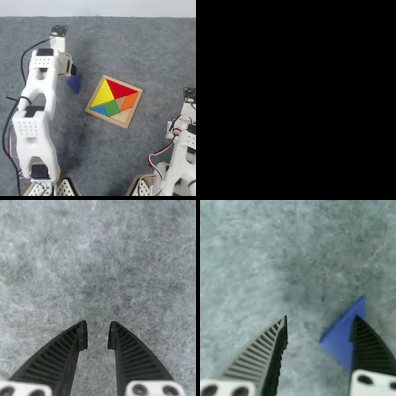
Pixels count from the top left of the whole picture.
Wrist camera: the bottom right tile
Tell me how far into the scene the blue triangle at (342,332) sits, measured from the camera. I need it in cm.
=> 13.4
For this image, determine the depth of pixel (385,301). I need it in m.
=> 0.138
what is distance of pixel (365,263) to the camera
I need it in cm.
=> 13.6
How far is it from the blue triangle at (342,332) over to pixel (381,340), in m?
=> 0.036
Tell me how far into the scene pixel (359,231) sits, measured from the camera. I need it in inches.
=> 5.3
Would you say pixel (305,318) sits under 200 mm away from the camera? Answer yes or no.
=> yes
